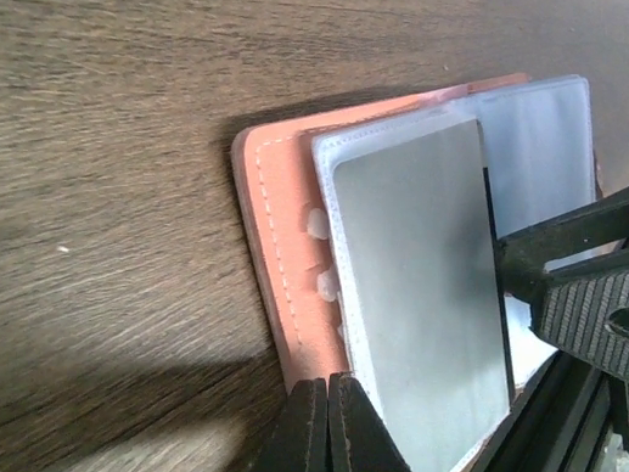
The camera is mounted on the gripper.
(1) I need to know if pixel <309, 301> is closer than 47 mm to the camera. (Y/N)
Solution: N.
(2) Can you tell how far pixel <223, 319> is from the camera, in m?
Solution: The depth is 0.087 m.
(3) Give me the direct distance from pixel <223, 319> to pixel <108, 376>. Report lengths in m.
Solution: It comes to 0.022 m.
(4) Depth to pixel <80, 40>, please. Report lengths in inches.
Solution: Close to 2.7 in.
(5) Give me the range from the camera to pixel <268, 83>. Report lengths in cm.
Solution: The depth is 9.5 cm.
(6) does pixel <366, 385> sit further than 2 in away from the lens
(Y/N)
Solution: Y.
